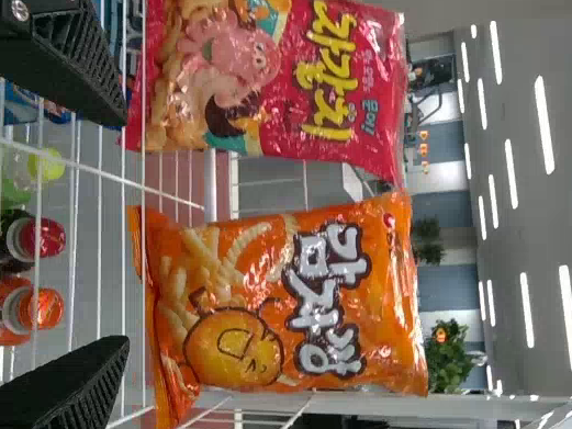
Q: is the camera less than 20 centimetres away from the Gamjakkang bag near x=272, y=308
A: No
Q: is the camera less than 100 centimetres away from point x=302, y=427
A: No
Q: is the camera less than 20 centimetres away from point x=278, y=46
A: No
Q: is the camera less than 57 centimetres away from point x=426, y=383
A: Yes
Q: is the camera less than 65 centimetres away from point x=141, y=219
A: Yes
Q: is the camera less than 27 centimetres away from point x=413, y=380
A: No
